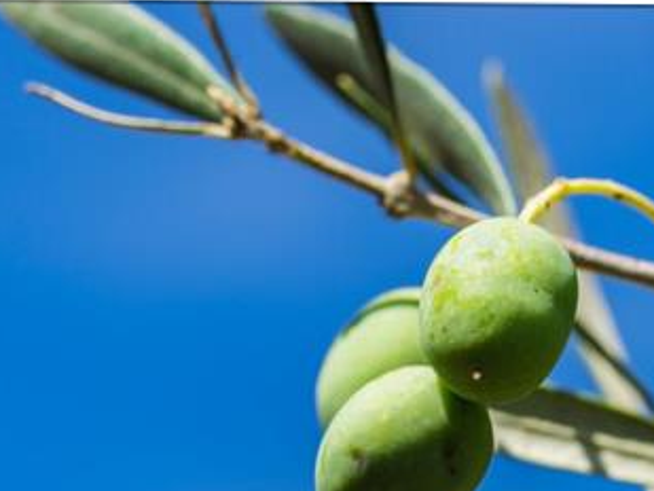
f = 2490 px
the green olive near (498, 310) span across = 1.8 cm
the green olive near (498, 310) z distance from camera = 24.6 cm
